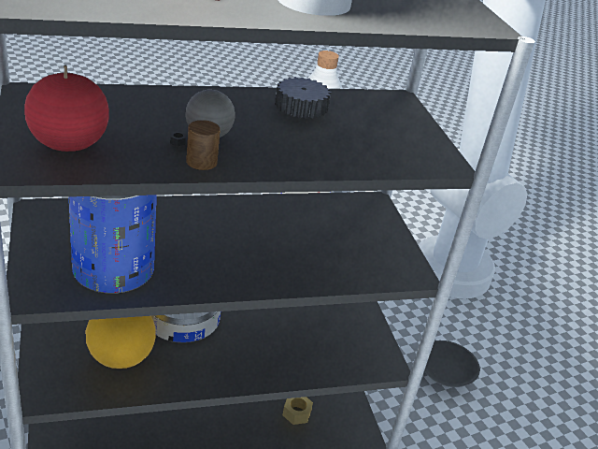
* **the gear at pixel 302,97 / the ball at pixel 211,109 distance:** 11 centimeters.
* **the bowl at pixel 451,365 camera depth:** 104 centimeters.
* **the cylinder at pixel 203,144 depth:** 60 centimeters.
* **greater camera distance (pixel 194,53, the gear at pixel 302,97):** Pixel 194,53.
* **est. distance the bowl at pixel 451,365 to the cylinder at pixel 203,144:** 59 centimeters.
